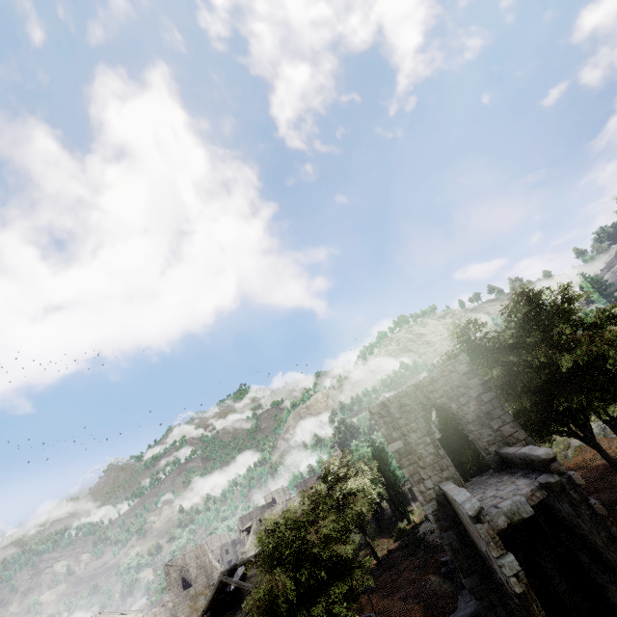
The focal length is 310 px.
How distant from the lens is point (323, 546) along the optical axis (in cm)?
1381

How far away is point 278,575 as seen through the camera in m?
12.7

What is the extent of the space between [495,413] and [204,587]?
50.1 meters

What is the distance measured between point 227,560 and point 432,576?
6673cm

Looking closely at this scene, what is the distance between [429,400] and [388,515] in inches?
1402

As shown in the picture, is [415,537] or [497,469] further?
[415,537]

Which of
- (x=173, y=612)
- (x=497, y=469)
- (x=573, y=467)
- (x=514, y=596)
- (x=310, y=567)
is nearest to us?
(x=514, y=596)

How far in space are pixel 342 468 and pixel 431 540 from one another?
7.98m

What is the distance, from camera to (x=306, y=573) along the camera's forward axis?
1293 centimetres

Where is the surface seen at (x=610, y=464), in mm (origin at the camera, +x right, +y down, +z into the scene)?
(14703, 7574, 15008)

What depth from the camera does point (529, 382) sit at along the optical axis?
15.8 m

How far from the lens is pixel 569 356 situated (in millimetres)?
13141

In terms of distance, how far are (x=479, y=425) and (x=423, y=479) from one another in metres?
3.85

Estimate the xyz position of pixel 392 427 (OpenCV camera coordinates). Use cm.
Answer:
(444, 627, 1625)

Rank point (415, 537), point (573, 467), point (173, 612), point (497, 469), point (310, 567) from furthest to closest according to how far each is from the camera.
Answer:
1. point (173, 612)
2. point (415, 537)
3. point (573, 467)
4. point (497, 469)
5. point (310, 567)

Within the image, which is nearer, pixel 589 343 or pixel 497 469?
pixel 589 343

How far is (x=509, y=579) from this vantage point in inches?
337

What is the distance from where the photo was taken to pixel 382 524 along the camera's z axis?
119 ft

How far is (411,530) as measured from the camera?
27125 mm

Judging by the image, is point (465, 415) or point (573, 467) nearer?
point (465, 415)

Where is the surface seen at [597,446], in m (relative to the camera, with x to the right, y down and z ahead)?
(14.38, 6.89, 15.36)

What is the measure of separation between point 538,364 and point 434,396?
4923 millimetres

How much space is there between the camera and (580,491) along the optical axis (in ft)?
32.3
